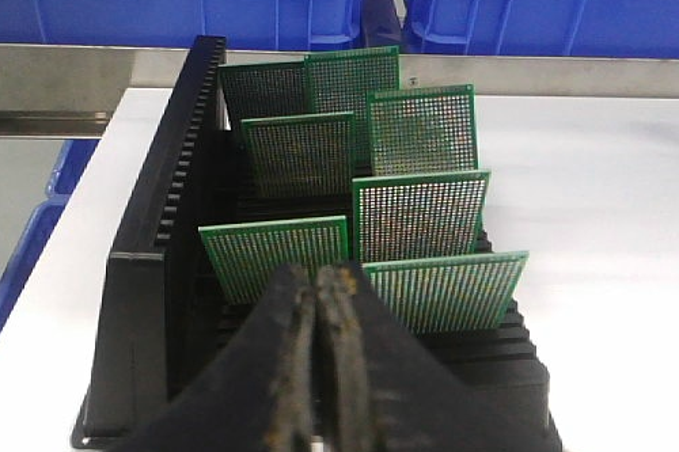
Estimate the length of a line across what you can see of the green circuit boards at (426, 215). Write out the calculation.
Actual span ≈ 6.0 cm
Edges: (353, 221), (482, 211)
Span in pixels = sqrt((482 - 353)^2 + (221 - 211)^2) = 129 px
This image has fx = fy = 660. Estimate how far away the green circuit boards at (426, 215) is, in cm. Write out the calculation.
Depth = focal length * actual span / span in pixels = 660 * 6.0 / 129 = 30.7 cm
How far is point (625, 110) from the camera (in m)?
0.60
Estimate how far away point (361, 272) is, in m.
0.12
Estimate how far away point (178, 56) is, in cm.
58.9
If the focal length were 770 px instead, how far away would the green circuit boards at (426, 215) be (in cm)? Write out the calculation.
Depth = focal length * actual span / span in pixels = 770 * 6.0 / 129 = 35.8 cm
